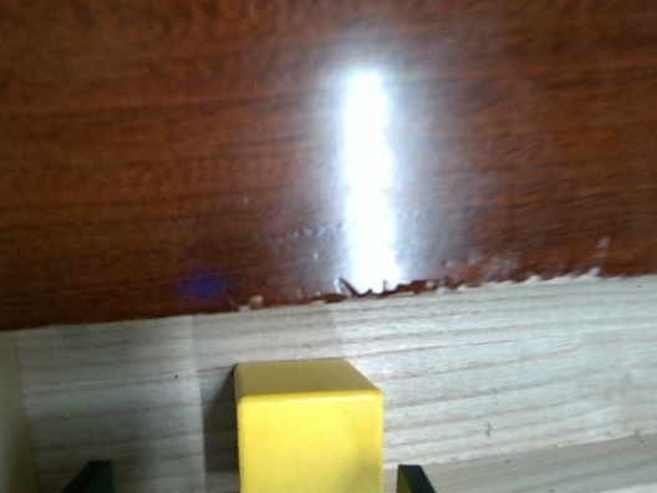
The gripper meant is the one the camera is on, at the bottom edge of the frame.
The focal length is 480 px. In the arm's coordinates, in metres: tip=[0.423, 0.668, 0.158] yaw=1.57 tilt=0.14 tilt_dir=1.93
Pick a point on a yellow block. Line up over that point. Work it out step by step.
Yellow block: at (309, 416)
Going straight down, the gripper lands at: (260, 476)
Gap right in the picture ≈ 0.016 m
Gap up in the picture ≈ 0.022 m
Picture right, in the arm's axes = (cos(yaw), sin(yaw)) = (cos(1.57), sin(1.57)) = (0.001, 1.000)
Picture up, in the arm's axes = (-sin(yaw), cos(yaw)) = (-1.000, 0.001)
Move = gap right × picture right + gap up × picture up = 0.016 × (0.001, 1.000) + 0.022 × (-1.000, 0.001) = (-0.022, 0.016) m
Target = tip + move = (0.423, 0.668) + (-0.022, 0.016) = (0.401, 0.684) m
Length of the move = √((-0.022)² + 0.016²) = 0.027 m
Lined up to begin with (within 0.02 m)? 0.027 ≥ 0.02, so no
